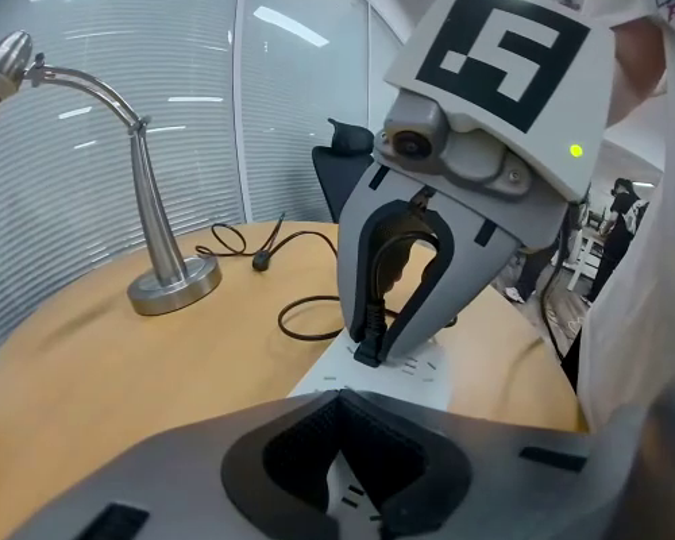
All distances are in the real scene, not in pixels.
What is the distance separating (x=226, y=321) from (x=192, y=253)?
0.319 m

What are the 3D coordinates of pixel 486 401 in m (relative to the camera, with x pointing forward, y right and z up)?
(0.119, 0.119, -0.101)

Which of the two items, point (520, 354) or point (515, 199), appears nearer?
point (515, 199)

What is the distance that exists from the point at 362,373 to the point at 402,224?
0.098 m

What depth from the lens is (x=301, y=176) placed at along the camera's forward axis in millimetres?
1071

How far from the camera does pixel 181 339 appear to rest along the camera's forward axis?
17.8cm

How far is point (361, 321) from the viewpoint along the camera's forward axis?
0.128 meters

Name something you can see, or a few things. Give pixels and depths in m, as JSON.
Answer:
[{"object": "white power strip", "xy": [428, 377], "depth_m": 0.117}, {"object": "black plug", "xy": [373, 327], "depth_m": 0.127}]

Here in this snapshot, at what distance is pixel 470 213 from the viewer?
0.293 ft

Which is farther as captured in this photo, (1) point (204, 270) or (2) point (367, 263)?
(1) point (204, 270)

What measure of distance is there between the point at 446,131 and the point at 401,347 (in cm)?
11.7

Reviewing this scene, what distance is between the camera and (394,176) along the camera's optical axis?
0.367 ft

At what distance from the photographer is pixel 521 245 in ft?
0.258

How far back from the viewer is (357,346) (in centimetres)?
14.0

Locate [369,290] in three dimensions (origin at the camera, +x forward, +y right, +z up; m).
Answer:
(0.128, 0.020, -0.013)

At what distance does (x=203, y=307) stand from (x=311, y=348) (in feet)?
0.534

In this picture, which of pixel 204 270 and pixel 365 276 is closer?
pixel 365 276

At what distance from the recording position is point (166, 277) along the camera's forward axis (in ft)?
0.781
